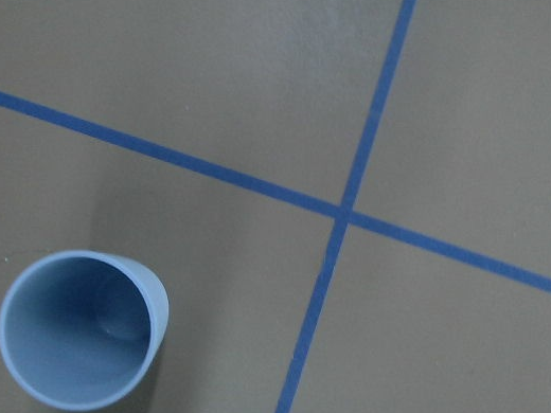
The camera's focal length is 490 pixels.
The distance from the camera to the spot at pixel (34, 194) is 0.36 m.
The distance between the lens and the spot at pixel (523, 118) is 0.38 m.
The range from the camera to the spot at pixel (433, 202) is 0.37 m.
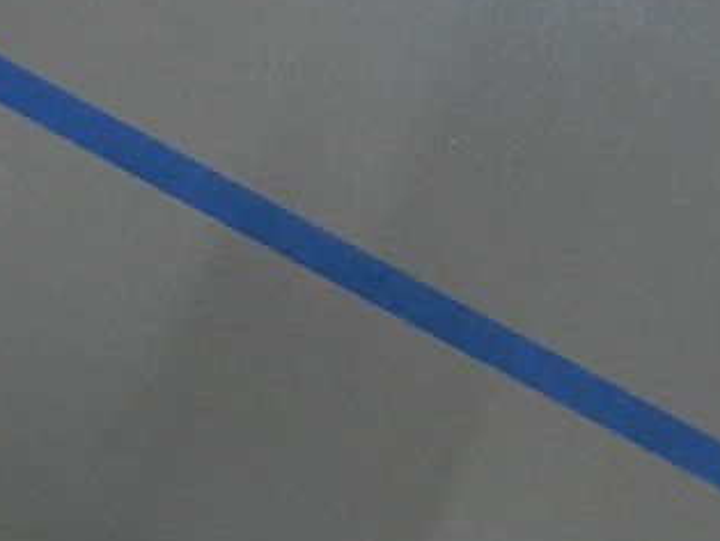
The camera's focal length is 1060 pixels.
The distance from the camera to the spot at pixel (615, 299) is 0.25 m.
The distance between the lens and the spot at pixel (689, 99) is 0.26 m.
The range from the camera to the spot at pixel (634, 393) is 0.25 m.
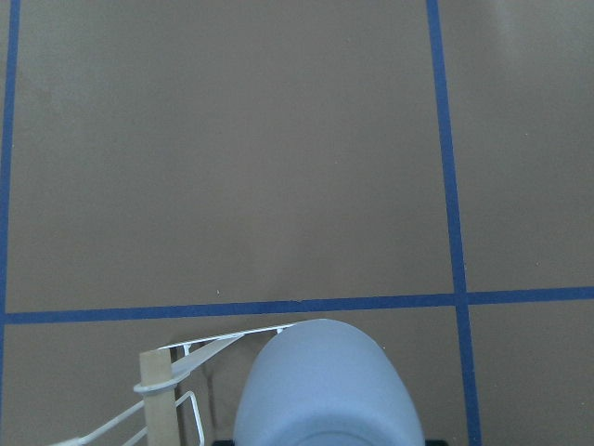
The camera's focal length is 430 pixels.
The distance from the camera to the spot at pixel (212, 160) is 0.39 m.
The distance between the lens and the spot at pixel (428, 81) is 0.38 m.
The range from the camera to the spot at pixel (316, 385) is 0.15 m.
